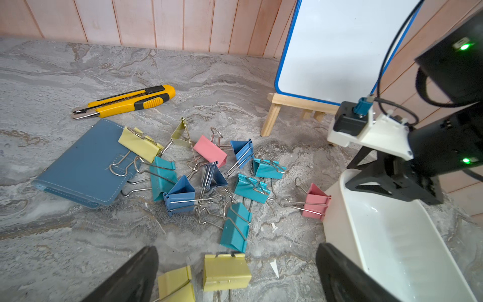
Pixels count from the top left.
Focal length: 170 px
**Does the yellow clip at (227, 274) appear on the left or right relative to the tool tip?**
left

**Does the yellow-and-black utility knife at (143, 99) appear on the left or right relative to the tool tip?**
left

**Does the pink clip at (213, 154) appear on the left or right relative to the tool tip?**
left

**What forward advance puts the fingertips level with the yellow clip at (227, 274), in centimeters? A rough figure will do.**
5 cm

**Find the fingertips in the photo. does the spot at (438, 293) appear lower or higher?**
lower

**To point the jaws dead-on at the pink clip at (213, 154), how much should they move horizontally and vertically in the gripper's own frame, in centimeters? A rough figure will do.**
left 4 cm, then down 3 cm

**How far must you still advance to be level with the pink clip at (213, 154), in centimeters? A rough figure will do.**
17 cm

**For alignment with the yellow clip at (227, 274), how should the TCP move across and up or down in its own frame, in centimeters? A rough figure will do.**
left 1 cm, then down 10 cm

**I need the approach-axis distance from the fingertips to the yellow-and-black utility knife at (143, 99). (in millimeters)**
230 mm

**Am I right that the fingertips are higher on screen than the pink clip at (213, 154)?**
no

